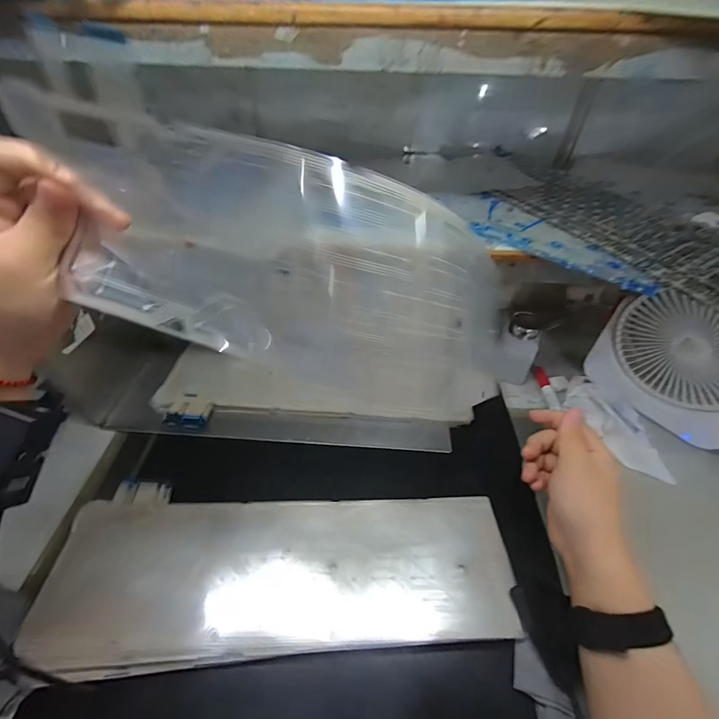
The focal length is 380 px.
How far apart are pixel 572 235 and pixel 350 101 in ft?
1.220

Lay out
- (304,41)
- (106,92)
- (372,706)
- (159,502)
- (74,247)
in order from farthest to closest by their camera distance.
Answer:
(159,502)
(372,706)
(304,41)
(74,247)
(106,92)

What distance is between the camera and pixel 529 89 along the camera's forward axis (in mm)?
522

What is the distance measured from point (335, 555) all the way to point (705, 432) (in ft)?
1.632

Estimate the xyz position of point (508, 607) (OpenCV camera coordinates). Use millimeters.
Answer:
(139, 232, 353)

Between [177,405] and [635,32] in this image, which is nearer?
[635,32]

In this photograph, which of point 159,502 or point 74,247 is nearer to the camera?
point 74,247

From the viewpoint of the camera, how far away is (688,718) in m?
0.265

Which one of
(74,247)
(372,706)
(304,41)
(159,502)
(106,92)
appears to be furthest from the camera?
(159,502)

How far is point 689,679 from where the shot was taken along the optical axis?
274mm

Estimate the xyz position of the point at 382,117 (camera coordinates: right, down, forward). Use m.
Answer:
(0.034, -0.358, 0.563)

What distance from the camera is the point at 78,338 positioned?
470 millimetres

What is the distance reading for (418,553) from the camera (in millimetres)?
379

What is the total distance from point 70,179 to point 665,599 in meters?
0.645

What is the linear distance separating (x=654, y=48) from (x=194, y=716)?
610 millimetres

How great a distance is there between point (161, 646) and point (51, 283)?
0.315 m

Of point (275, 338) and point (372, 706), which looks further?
point (372, 706)

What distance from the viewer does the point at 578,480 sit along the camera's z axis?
0.331 m

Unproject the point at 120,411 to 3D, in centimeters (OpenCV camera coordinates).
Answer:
(-33.9, 7.4, 53.9)

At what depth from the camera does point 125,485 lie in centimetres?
43.6

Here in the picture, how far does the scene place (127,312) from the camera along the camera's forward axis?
0.237 metres

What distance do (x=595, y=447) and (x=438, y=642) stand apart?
227mm

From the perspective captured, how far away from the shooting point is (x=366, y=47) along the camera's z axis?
0.267 meters
